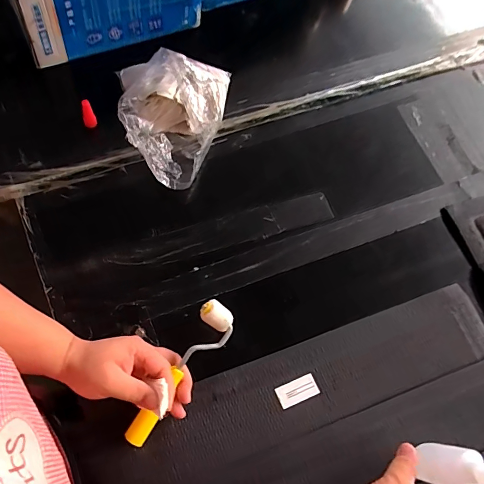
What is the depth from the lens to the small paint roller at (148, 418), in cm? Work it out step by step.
Edge pixels: (225, 306), (139, 448)
Actual size across the line of sight ≈ 18.2 cm
Size in the image = √((225 − 139)² + (448 − 306)²) = 166 px
Focal length ≈ 390 px
Distance = focal length × actual size ÷ size in the image = 390 × 18.2 ÷ 166 = 42.8 cm
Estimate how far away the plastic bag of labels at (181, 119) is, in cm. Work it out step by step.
Edge pixels: (174, 51), (174, 190)
Actual size across the line of sight ≈ 19.4 cm
Size in the image = 190 − 51 = 139 px
Distance = focal length × actual size ÷ size in the image = 390 × 19.4 ÷ 139 = 54.4 cm
